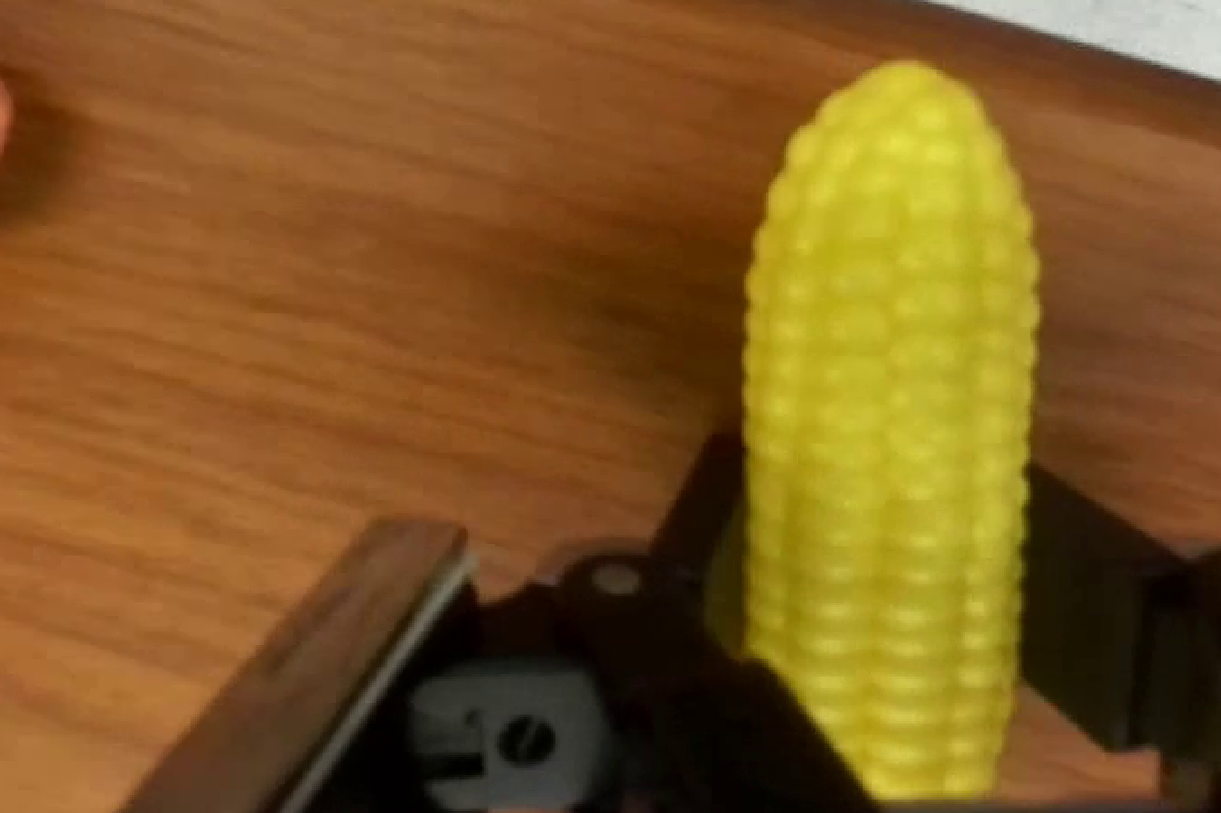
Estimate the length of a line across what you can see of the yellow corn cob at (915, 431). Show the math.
Actual size: about 3.0 cm
Edge pixels: (744, 424), (1026, 436)
Apparent size = sqrt((1026 - 744)^2 + (436 - 424)^2) = 282 px
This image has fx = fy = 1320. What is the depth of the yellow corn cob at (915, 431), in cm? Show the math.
Depth = focal length * actual size / apparent size = 1320 * 3.0 / 282 = 14.0 cm
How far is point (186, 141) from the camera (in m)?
0.167
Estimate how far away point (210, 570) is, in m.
0.181
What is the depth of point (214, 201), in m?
0.169
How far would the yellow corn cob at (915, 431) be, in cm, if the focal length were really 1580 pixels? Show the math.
Depth = focal length * actual size / apparent size = 1580 * 3.0 / 282 = 16.8 cm
